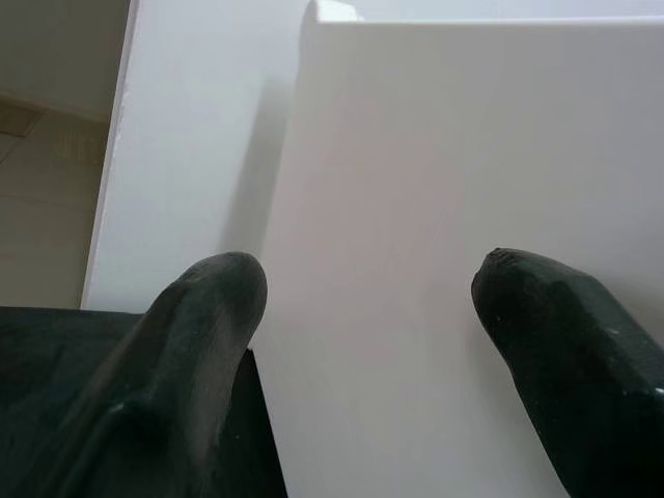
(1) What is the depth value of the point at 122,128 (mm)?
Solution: 411 millimeters
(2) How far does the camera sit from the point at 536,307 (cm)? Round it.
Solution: 8 centimeters
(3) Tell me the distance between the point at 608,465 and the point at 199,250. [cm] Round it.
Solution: 48 centimeters
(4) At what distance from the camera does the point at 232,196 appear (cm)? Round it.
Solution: 48 centimeters
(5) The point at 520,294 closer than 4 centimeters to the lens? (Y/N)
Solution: N
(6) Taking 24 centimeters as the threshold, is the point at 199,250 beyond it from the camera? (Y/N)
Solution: Y
